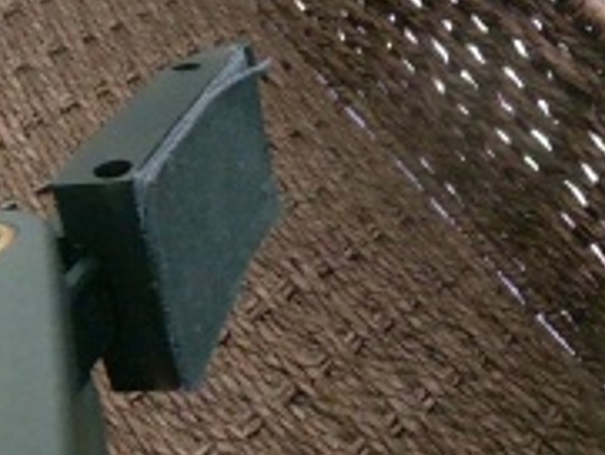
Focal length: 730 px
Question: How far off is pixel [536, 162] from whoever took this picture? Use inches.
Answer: 7.2 in

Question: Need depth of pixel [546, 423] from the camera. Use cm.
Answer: 21.1 cm

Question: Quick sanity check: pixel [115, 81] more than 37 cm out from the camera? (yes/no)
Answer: no

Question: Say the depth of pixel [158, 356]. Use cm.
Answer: 9.0 cm

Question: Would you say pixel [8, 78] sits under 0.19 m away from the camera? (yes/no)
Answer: no

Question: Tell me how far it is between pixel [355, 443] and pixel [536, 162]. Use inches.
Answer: 3.7 in

